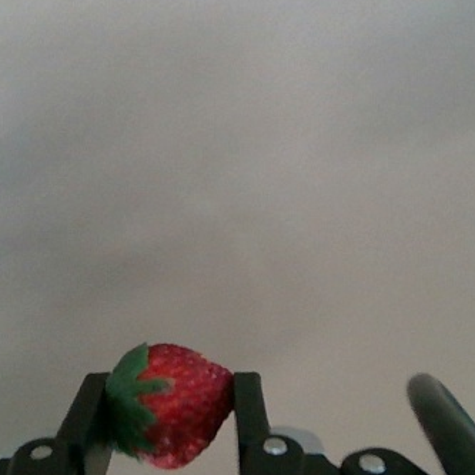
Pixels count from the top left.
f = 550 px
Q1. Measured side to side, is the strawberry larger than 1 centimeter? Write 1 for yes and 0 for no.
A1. 1

